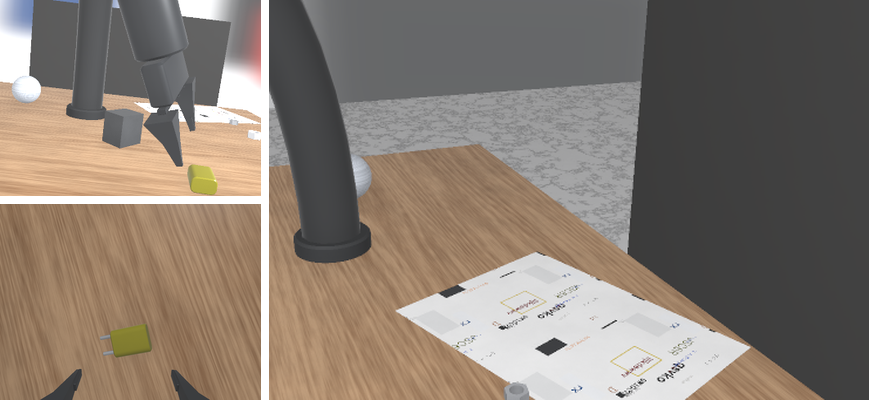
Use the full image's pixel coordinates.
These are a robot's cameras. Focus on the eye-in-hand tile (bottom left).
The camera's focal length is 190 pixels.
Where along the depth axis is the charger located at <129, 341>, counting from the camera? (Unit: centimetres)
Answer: I'd estimate 20.7 centimetres.
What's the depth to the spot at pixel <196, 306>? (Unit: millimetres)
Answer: 213 millimetres or so.
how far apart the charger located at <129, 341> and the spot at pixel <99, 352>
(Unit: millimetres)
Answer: ~52 millimetres
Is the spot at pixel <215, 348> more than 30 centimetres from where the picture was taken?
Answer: no
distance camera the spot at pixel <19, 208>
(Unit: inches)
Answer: Approximately 10.8 inches.
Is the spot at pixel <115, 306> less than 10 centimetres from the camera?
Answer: no
